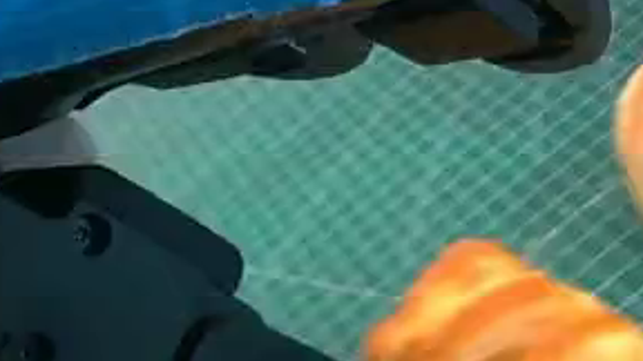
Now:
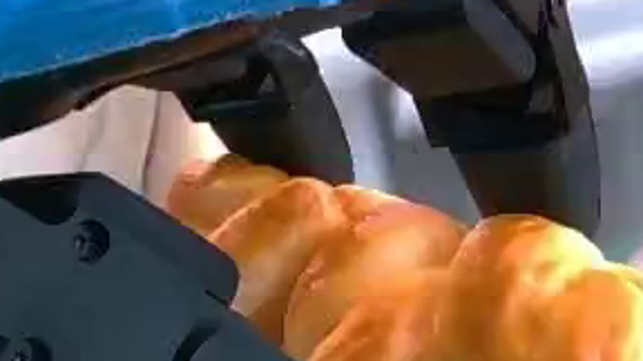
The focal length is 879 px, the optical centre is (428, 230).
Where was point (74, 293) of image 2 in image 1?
on the gripper
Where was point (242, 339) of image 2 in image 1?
on the gripper
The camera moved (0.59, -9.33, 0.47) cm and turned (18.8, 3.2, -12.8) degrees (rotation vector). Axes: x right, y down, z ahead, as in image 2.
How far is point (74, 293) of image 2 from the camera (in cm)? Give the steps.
Same point in image 1: it moves with the camera, so can't triangulate
Depth ≈ 8.0 cm
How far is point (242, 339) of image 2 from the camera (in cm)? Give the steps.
Same point in image 1: it moves with the camera, so can't triangulate
Depth ≈ 9.4 cm
